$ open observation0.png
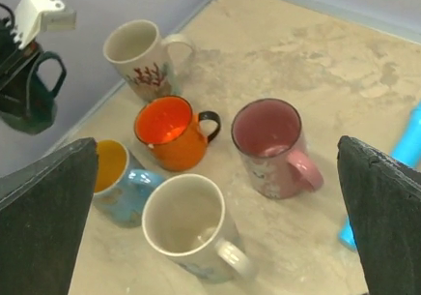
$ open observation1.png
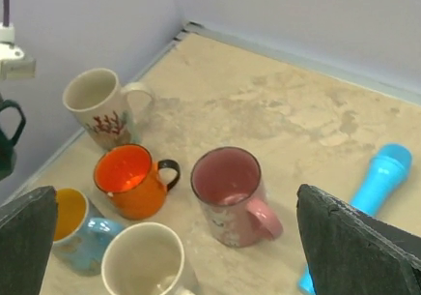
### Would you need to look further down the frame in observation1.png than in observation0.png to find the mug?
Yes.

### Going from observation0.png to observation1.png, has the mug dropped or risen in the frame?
Dropped.

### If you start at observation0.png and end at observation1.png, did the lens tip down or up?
Up.

